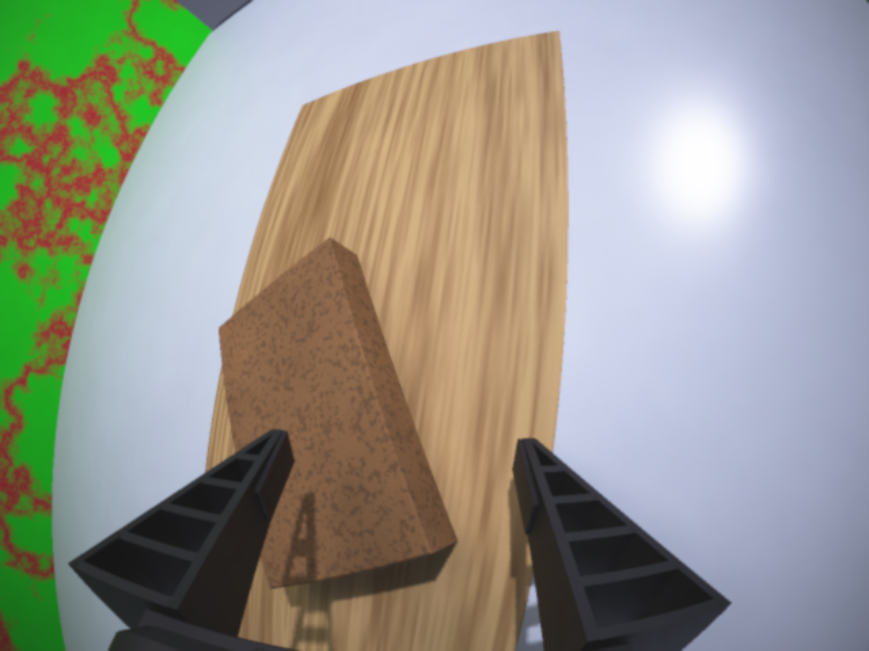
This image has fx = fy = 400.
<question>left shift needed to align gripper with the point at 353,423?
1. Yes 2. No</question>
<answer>1</answer>
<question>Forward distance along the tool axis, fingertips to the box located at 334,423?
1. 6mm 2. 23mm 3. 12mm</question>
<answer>2</answer>
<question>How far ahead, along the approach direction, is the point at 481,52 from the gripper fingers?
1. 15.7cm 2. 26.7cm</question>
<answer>1</answer>
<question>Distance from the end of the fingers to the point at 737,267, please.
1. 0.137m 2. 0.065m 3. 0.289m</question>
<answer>1</answer>
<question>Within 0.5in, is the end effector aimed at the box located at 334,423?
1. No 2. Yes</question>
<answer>1</answer>
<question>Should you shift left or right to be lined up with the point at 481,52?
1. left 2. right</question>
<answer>2</answer>
